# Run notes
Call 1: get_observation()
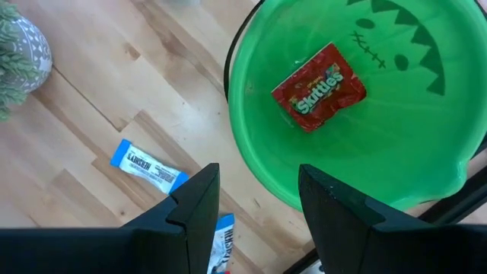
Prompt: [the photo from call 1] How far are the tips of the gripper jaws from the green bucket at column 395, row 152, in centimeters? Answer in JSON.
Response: {"result_cm": 15.6}

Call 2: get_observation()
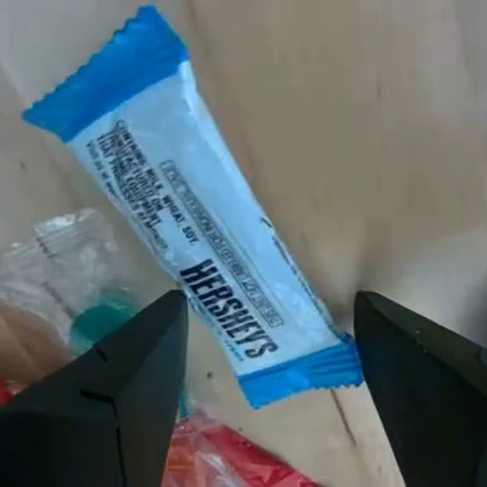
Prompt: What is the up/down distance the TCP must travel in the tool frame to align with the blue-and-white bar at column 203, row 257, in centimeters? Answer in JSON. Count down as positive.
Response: {"down_cm": -1.6}

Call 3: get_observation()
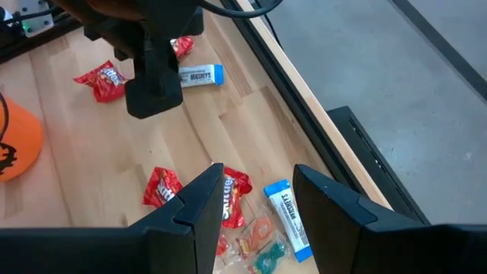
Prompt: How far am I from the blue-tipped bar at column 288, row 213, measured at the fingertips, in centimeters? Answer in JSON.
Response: {"result_cm": 21.3}

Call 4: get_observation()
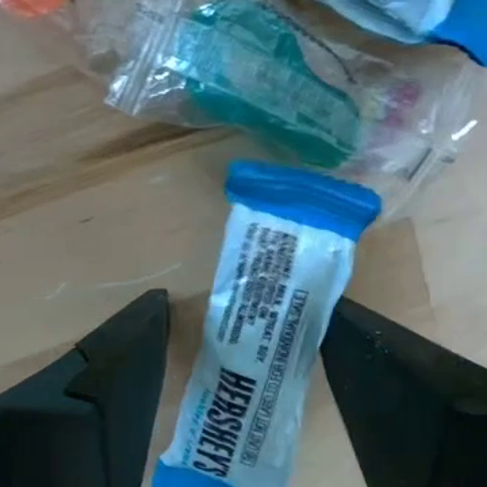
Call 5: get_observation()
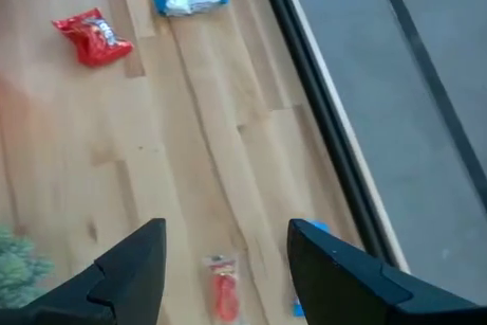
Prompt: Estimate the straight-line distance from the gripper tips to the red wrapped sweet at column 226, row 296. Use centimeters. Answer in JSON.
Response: {"result_cm": 25.4}

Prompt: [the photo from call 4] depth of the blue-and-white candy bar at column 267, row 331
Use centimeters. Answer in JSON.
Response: {"result_cm": 9.3}

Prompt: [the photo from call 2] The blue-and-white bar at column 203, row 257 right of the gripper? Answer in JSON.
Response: {"result": false}

